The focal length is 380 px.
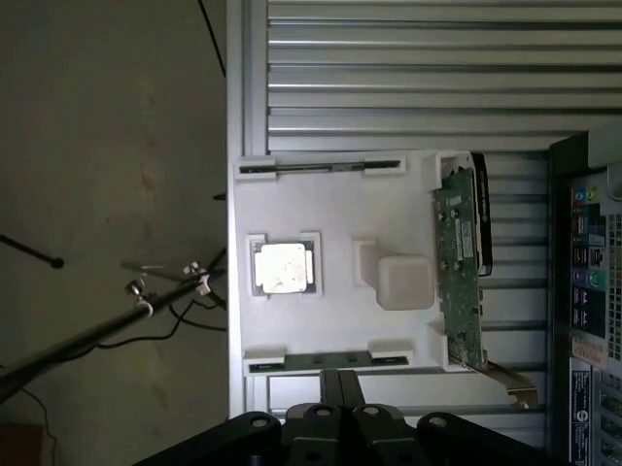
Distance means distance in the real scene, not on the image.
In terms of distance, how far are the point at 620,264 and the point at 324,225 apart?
23.0cm

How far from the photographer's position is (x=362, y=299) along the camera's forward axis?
0.344 metres

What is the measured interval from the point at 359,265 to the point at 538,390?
20.7cm

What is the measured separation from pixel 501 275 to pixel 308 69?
0.262 meters

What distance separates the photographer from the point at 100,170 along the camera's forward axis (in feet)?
4.004

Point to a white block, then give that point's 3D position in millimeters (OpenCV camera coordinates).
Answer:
(400, 282), at (47, 24, 199)

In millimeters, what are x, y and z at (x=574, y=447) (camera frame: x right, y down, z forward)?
(237, 188, 338)

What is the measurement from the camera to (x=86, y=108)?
1.222 m

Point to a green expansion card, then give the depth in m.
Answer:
(462, 272), 0.291 m

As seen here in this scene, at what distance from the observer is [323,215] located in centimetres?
34.3

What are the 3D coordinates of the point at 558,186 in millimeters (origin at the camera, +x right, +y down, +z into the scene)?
(222, -45, 339)

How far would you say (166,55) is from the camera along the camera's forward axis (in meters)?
1.211

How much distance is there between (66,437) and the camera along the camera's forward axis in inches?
48.65

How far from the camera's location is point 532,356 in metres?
0.354

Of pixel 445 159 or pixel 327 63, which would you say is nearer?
pixel 445 159

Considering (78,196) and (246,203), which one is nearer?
(246,203)

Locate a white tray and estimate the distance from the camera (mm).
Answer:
(334, 209), 343 mm

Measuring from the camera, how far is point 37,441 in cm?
121.6

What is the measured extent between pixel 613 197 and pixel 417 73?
0.628 ft

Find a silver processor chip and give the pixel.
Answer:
(283, 266)
